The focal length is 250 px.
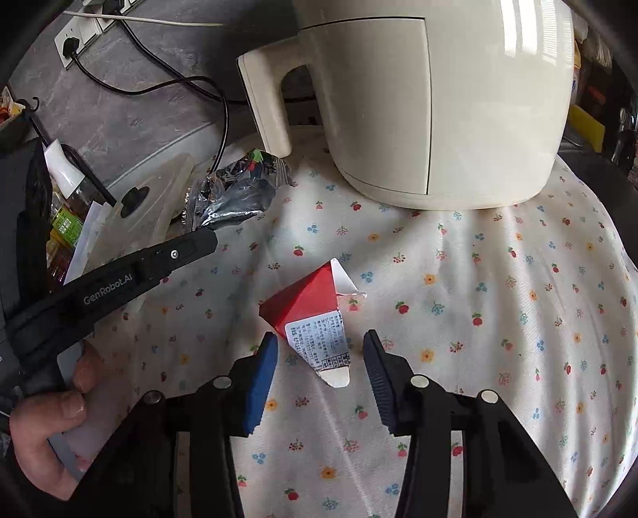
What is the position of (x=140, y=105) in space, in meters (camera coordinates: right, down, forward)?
(-0.263, -0.246, 0.222)

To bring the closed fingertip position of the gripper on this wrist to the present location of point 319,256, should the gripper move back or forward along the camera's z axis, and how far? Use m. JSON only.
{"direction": "forward", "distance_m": 0.037}

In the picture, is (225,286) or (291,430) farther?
(225,286)

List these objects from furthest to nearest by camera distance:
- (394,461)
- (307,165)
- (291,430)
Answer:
(307,165) > (291,430) > (394,461)

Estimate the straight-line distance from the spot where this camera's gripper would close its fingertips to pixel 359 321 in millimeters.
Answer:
25

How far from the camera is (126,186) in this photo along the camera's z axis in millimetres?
313

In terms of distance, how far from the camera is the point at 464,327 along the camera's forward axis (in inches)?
4.66

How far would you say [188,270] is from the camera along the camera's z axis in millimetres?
189

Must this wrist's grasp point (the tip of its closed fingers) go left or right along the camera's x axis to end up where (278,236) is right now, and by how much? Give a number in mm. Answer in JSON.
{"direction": "left", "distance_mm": 31}

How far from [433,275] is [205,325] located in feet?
0.51

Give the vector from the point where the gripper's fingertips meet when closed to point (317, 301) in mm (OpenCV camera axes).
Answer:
(-2, -23, -11)

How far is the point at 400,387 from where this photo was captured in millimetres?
71

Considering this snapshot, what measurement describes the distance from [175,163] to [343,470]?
38.4 centimetres

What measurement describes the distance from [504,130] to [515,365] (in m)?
0.13

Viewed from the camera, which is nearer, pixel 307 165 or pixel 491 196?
pixel 491 196

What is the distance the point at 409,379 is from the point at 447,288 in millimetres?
81

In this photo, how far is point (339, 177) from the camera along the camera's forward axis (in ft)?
0.64

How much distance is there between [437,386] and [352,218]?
0.14 meters

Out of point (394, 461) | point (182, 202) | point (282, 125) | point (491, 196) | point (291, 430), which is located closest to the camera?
point (394, 461)

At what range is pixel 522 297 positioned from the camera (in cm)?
11.3

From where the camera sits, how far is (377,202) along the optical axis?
17.8 centimetres

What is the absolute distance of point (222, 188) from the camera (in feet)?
0.51

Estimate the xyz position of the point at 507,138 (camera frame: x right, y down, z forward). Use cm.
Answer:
(11.2, -8.0, 9.6)

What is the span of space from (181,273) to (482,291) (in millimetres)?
227

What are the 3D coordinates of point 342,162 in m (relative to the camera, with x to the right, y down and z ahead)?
(0.017, -0.082, 0.169)

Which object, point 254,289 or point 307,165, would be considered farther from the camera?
point 307,165

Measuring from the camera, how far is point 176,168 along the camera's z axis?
26.9 centimetres
